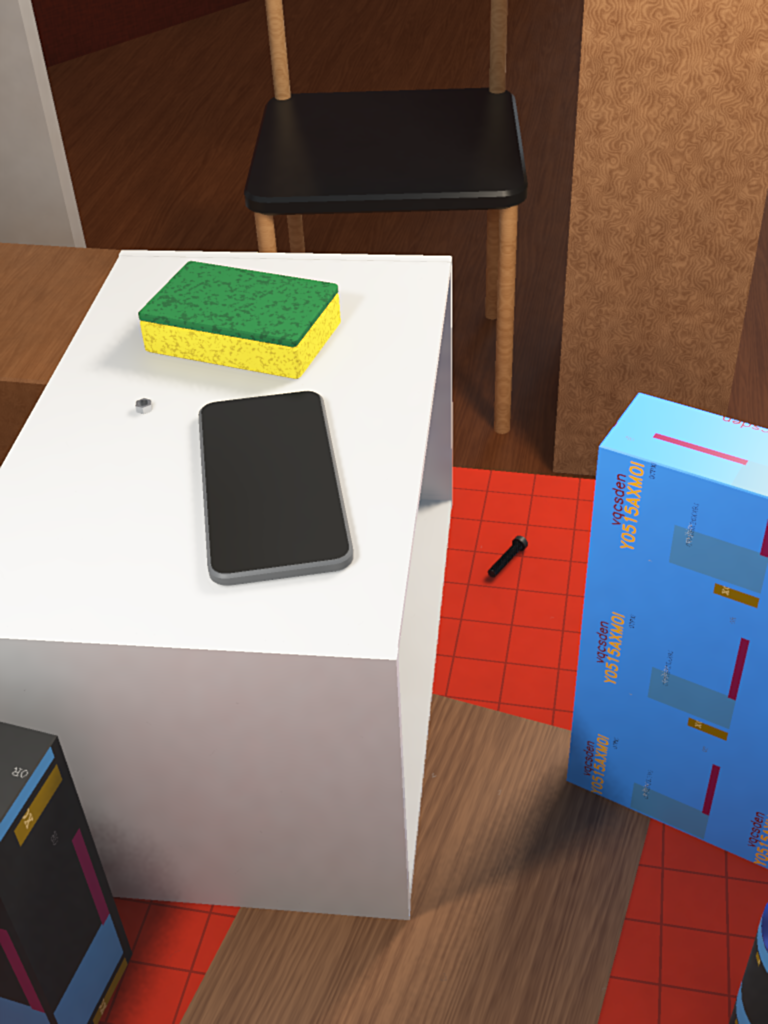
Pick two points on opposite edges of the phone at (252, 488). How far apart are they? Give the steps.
True size ≈ 7.5 cm
Endpoints: (203, 495), (338, 478)
Size in pixels = sqrt((338 - 203)^2 + (495 - 478)^2) = 136 px
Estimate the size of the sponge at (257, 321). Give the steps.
True size ≈ 12.1 cm
Endpoints: (146, 304), (332, 333)
Size in pixels = sqrt((332 - 146)^2 + (333 - 304)^2) = 188 px
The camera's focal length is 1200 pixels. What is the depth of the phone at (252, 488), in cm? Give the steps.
Distance = focal length * true size / size in pixels = 1200 * 7.5 / 136 = 66.2 cm
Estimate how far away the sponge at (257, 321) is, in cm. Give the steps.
Distance = focal length * true size / size in pixels = 1200 * 12.1 / 188 = 77.2 cm
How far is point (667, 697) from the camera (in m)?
0.697
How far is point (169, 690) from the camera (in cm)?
60.6
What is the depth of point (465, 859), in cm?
75.5
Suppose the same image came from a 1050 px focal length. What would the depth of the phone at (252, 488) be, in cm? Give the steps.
Distance = focal length * true size / size in pixels = 1050 * 7.5 / 136 = 57.9 cm
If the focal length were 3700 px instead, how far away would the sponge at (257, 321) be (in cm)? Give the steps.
Distance = focal length * true size / size in pixels = 3700 * 12.1 / 188 = 238.1 cm
